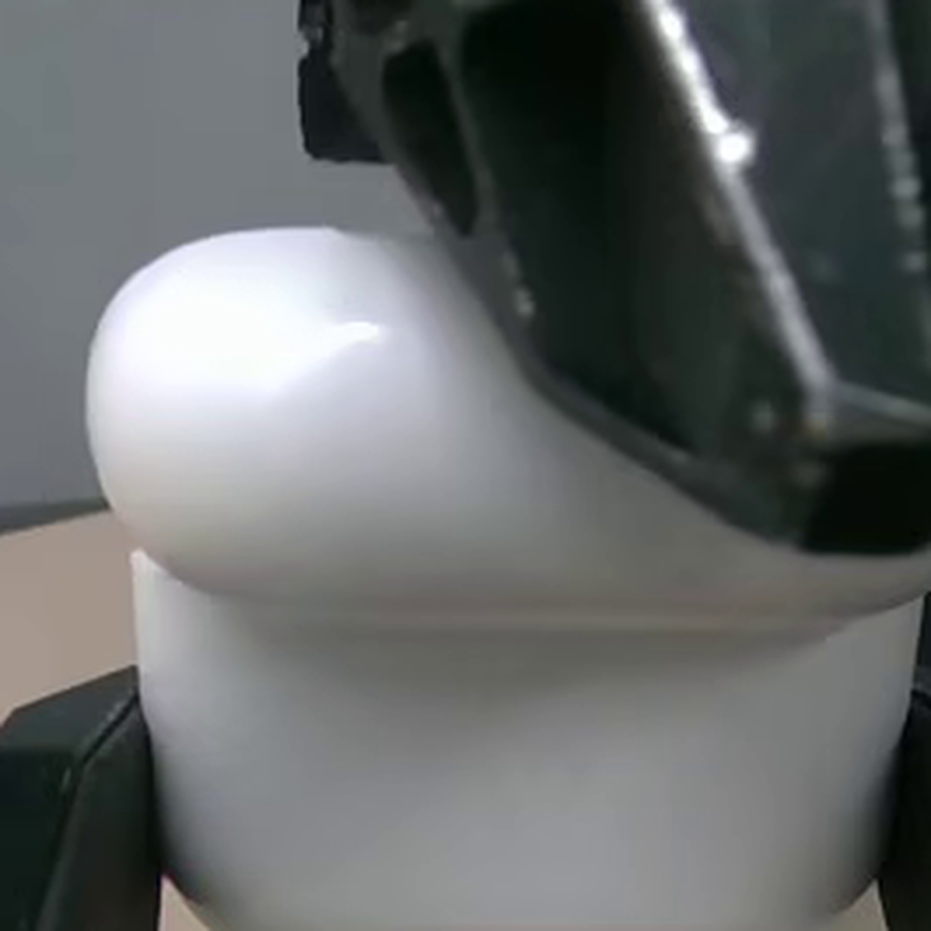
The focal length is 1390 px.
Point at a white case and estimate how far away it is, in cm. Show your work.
Location: (519, 747)
Endpoints: (125, 529), (886, 780)
Size in pixels = √((886 − 125)² + (780 − 529)²) = 801 px
Actual size ≈ 4.9 cm
Distance from the camera = focal length × actual size ÷ size in pixels = 1390 × 4.9 ÷ 801 = 8.5 cm
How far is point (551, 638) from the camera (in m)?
0.079
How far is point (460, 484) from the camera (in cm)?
6.8
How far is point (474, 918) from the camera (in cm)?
8.6
